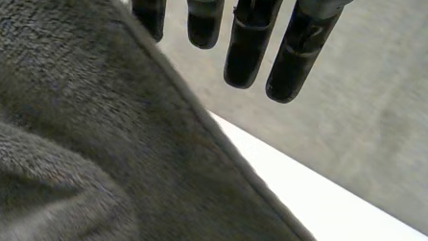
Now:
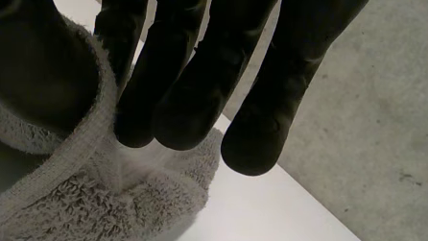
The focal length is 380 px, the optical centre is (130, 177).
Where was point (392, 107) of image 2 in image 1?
out of view
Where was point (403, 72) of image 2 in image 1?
out of view
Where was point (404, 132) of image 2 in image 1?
out of view
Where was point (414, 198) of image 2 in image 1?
out of view
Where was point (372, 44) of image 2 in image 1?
out of view
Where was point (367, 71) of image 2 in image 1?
out of view
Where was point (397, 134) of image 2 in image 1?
out of view
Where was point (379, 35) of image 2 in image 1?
out of view
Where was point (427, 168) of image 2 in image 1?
out of view
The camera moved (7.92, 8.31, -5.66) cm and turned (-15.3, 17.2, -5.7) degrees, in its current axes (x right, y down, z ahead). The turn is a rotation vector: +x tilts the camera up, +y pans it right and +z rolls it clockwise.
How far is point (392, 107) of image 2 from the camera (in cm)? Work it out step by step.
In image 1: out of view, so can't triangulate
Depth ≈ 50.9 cm
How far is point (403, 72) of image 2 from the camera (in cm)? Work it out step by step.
In image 1: out of view, so can't triangulate
Depth ≈ 49.4 cm
